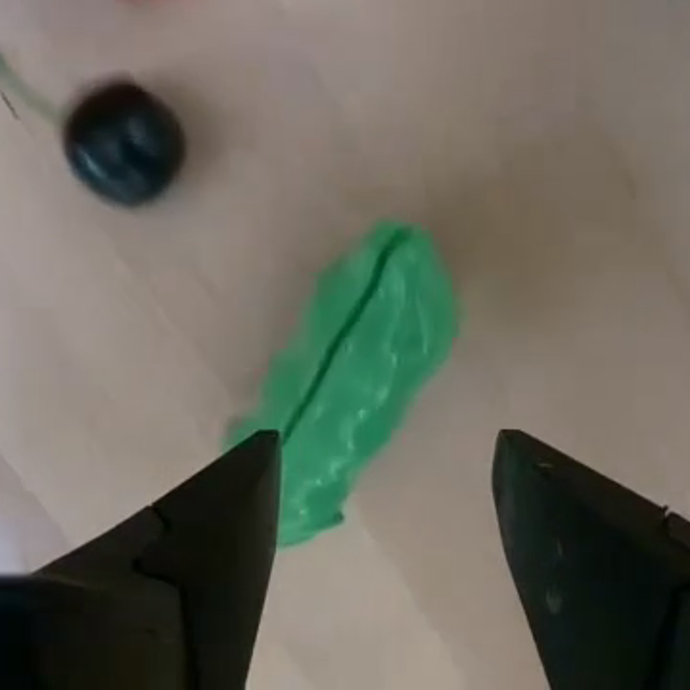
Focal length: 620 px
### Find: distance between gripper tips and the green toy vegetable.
0.9 inches

